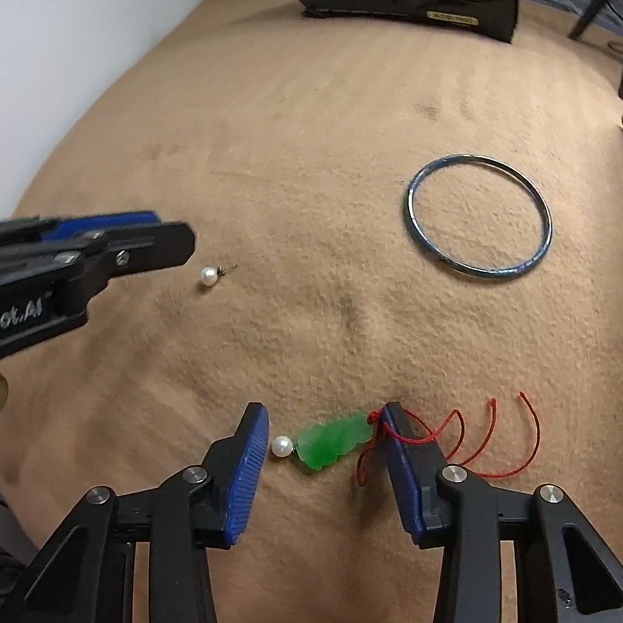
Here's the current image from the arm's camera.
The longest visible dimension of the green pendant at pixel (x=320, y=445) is 1.1in.
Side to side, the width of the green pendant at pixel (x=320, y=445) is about 0.5in.
